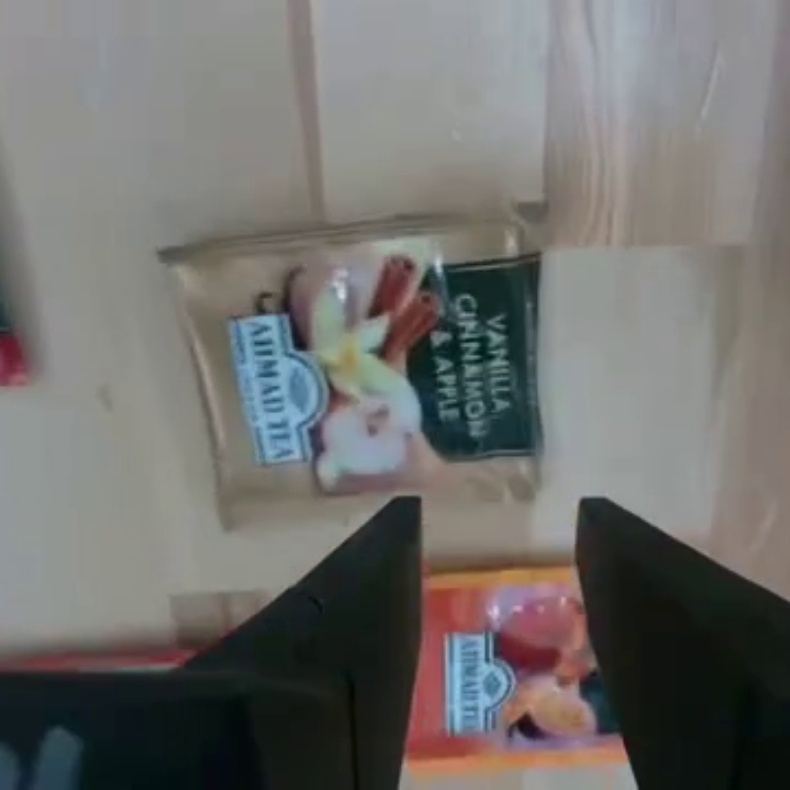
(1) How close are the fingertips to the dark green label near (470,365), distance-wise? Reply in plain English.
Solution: From the end effector fingertips to the dark green label near (470,365) it is 4.8 cm.
